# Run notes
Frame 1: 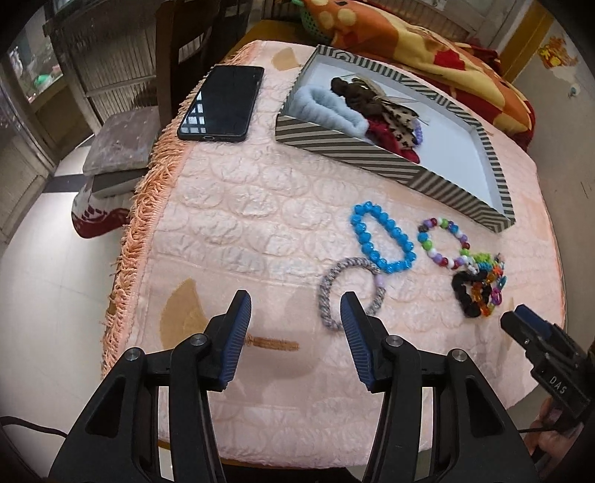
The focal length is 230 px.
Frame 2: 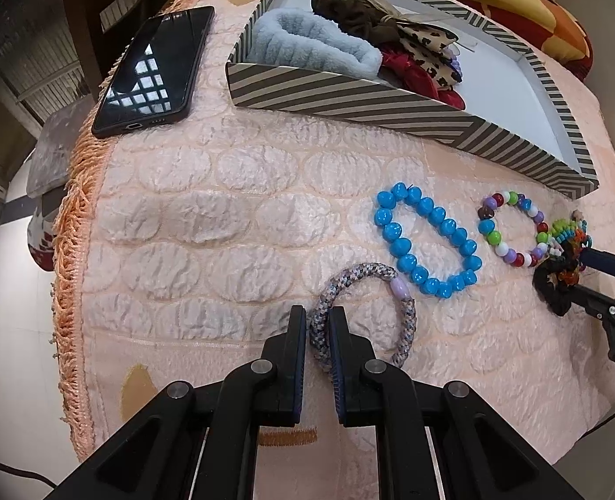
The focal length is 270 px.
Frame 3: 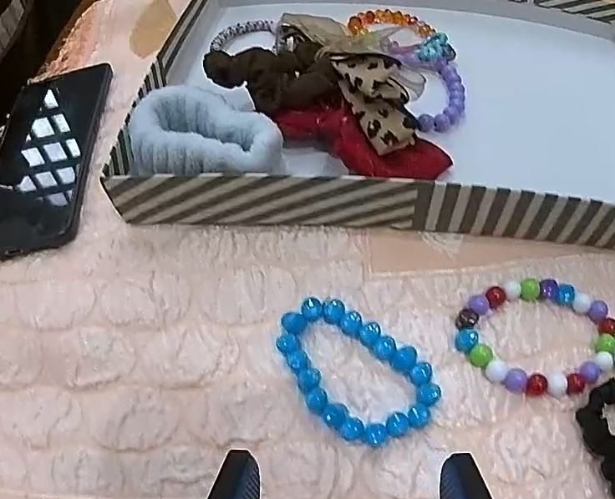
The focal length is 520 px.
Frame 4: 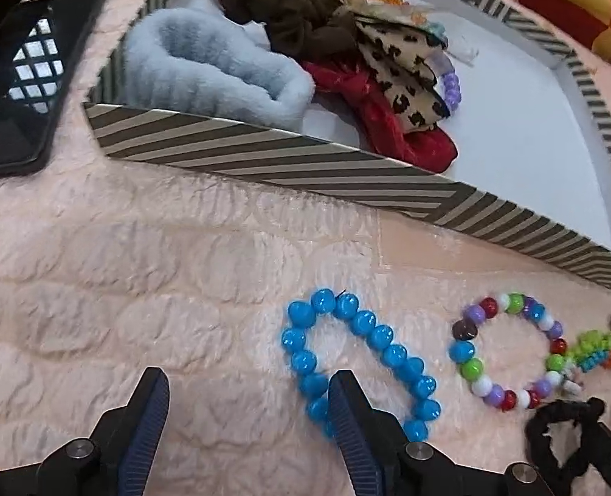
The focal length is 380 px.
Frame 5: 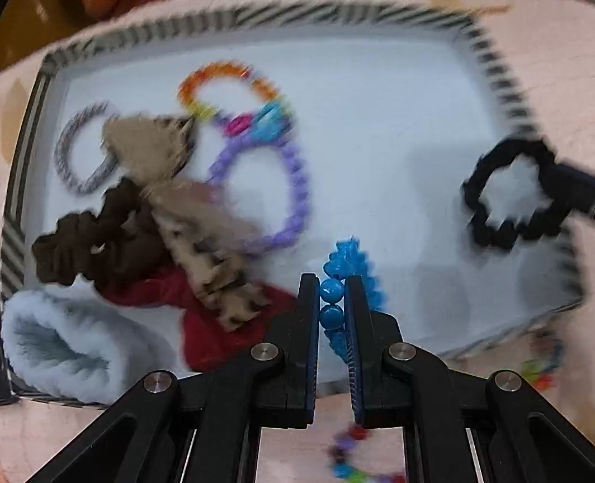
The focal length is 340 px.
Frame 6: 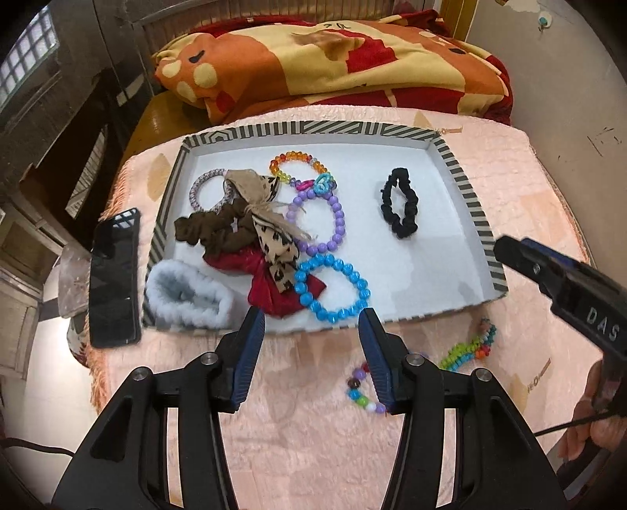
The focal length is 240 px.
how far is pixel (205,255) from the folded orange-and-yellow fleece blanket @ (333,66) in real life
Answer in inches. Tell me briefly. About 11.2 in apart.
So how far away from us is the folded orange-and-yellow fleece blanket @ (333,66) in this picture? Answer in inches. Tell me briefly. Its depth is about 9.7 in.
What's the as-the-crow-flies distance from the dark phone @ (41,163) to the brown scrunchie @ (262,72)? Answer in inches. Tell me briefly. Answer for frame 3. approx 5.8 in
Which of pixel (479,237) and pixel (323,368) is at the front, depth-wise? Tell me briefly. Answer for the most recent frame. Pixel (323,368) is closer to the camera.
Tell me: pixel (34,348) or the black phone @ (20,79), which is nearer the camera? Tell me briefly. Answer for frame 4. Pixel (34,348) is closer.
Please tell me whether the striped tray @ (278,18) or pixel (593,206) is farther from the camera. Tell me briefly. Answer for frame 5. The striped tray @ (278,18), it's more distant.
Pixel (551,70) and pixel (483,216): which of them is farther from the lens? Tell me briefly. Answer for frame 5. Pixel (551,70), by depth.
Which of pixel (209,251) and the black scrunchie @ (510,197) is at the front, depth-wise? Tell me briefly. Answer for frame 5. It looks like pixel (209,251) is nearer.
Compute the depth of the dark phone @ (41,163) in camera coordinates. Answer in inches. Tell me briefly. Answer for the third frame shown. Depth: 11.2 in.
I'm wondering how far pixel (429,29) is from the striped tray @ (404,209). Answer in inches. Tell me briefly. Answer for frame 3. Roughly 7.0 in.
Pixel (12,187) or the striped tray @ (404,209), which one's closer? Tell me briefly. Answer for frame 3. That's the striped tray @ (404,209).
